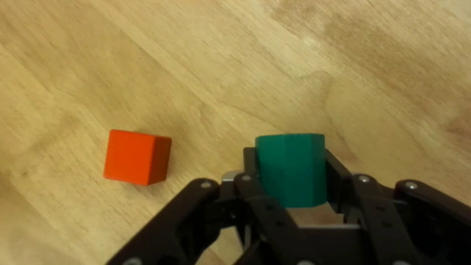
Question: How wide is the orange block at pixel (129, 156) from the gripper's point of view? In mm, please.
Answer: 41 millimeters

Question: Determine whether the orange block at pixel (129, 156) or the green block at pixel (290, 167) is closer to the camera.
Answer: the green block

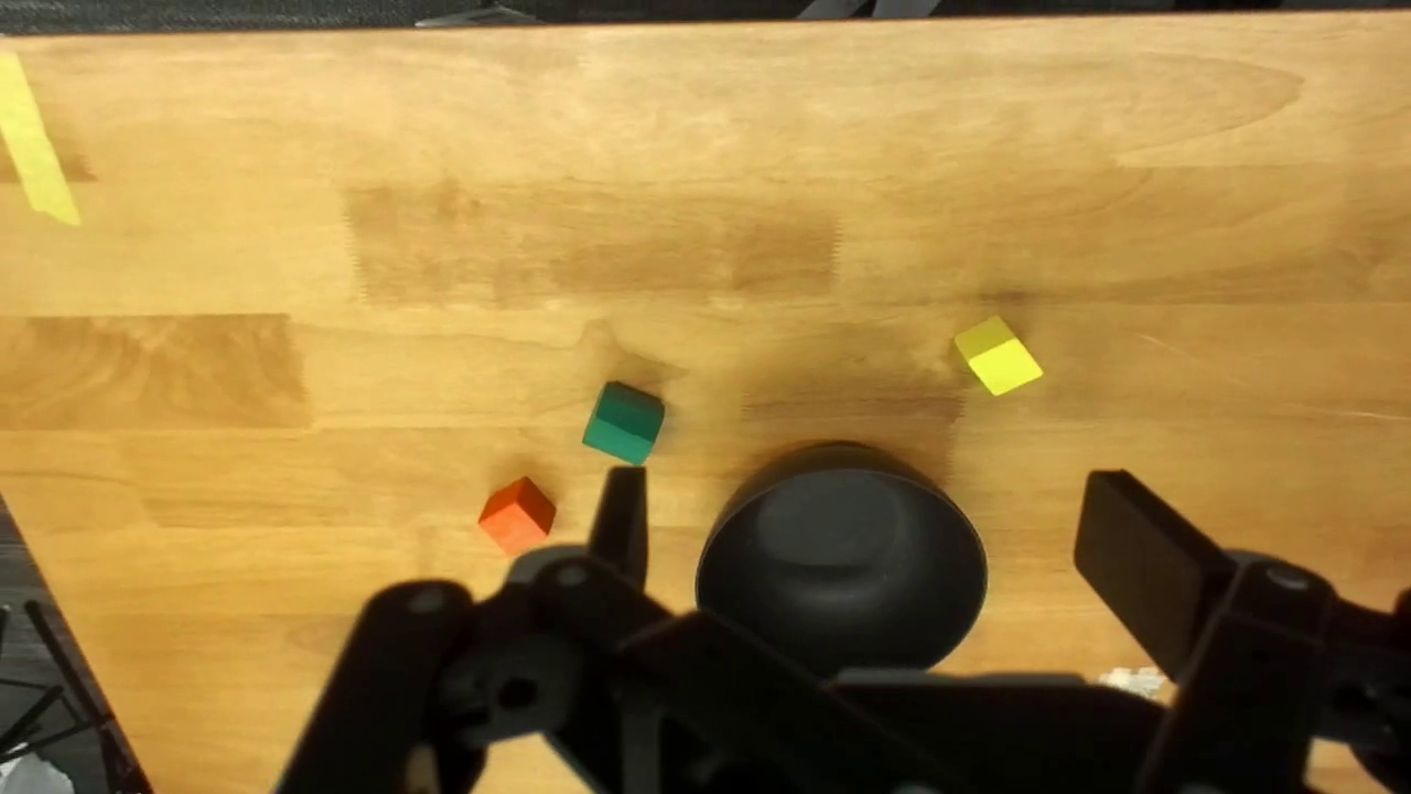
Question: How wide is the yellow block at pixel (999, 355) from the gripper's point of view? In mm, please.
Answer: 29 millimeters

